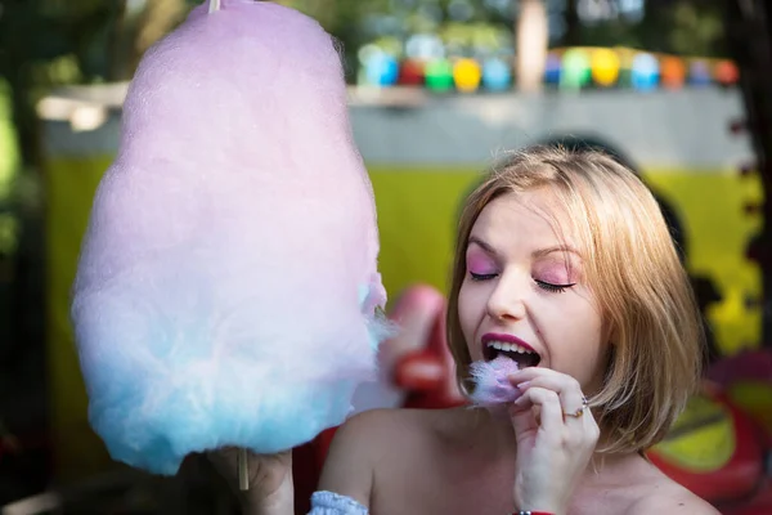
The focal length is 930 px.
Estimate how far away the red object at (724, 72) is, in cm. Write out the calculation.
Opposite edges: (713, 72), (738, 72)
Actual span ≈ 8.6 cm
Span in the image = 738 − 713 = 25 px
Distance from the camera = focal length × actual span / span in the image = 930 × 8.6 / 25 = 319.9 cm
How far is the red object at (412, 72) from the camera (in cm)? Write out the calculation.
Opposite edges: (411, 58), (411, 85)
Actual span ≈ 15.8 cm
Span in the image = 85 − 58 = 27 px
Distance from the camera = focal length × actual span / span in the image = 930 × 15.8 / 27 = 544.2 cm
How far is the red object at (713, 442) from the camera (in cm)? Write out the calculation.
Opposite edges: (678, 419), (757, 487)
Actual span ≈ 24.6 cm
Span in the image = √((757 − 678)² + (487 − 419)²) = 104 px
Distance from the camera = focal length × actual span / span in the image = 930 × 24.6 / 104 = 220.0 cm
